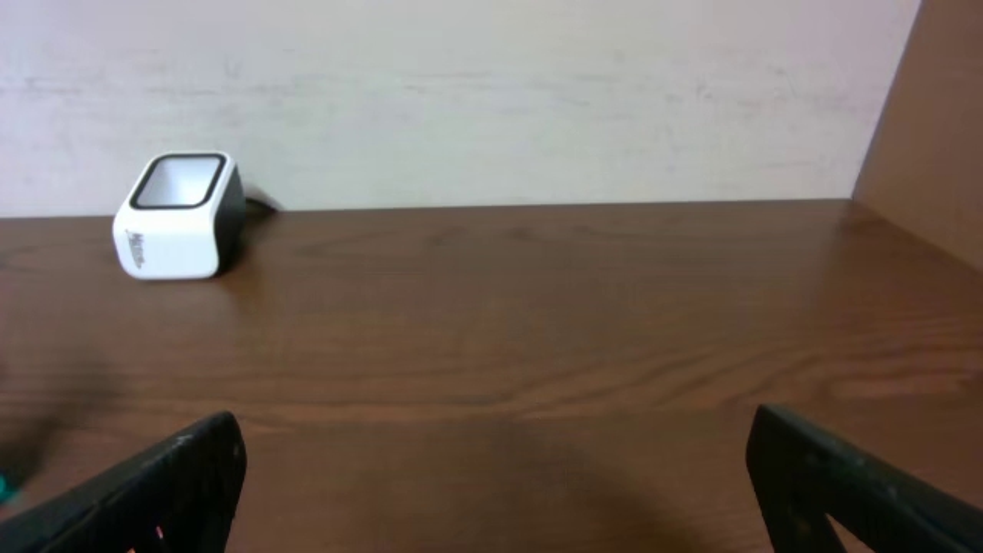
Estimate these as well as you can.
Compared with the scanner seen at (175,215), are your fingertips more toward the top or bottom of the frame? Bottom
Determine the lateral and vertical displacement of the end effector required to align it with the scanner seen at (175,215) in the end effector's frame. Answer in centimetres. 27.5 left and 6.2 down
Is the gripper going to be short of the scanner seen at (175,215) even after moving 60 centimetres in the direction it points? No
